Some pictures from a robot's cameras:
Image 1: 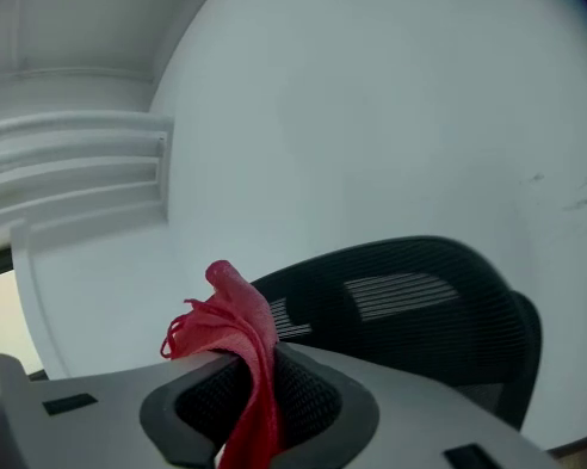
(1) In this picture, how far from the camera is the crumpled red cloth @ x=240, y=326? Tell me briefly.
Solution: Somewhere near 9.9 centimetres.
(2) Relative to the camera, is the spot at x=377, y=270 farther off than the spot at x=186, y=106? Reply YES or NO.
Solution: NO.
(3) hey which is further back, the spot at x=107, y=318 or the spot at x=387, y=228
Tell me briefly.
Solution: Looks like the spot at x=107, y=318.
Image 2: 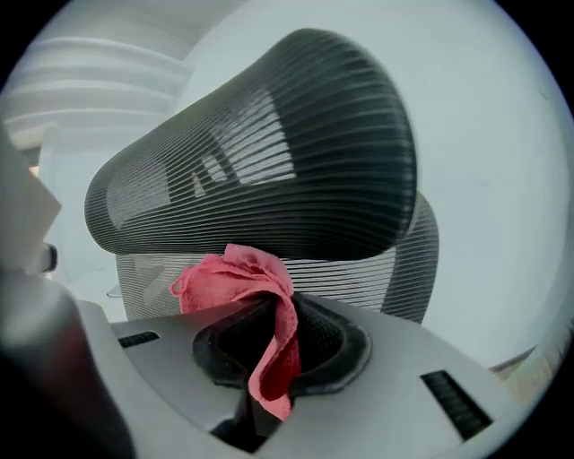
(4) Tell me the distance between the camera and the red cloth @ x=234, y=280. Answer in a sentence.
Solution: The camera is 11.5 centimetres from the red cloth @ x=234, y=280.
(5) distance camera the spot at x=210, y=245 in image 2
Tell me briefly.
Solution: Approximately 11.6 centimetres.
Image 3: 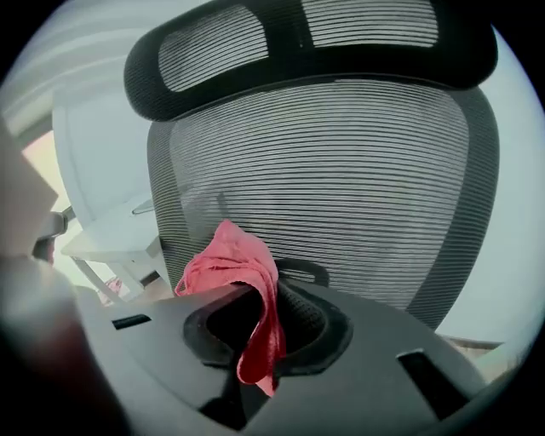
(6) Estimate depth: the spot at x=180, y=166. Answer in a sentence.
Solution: The camera is 16.7 centimetres from the spot at x=180, y=166.
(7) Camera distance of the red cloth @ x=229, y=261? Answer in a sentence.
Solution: The camera is 11.5 centimetres from the red cloth @ x=229, y=261.
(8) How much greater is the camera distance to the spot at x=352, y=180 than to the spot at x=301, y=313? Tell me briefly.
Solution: By about 3.1 centimetres.
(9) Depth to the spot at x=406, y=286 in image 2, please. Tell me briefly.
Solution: Somewhere near 10.4 centimetres.
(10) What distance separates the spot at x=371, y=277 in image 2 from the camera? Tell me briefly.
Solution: 11.8 centimetres, roughly.
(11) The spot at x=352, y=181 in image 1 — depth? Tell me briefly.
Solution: Approximately 42.5 centimetres.
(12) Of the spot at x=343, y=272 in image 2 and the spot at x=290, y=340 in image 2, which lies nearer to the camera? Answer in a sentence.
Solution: The spot at x=290, y=340 in image 2 is closest.
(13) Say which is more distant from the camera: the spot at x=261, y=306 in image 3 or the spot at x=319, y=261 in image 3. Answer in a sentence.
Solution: The farther one is the spot at x=319, y=261 in image 3.
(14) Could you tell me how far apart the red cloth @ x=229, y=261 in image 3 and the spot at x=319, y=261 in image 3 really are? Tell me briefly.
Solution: roughly 9.1 centimetres
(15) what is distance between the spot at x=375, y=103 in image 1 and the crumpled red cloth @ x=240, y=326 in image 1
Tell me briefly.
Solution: About 49.1 centimetres.
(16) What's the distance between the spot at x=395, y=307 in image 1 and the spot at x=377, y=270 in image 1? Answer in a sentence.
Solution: The distance is about 3.6 centimetres.
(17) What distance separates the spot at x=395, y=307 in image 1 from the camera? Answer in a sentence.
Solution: I'd say 14.3 centimetres.
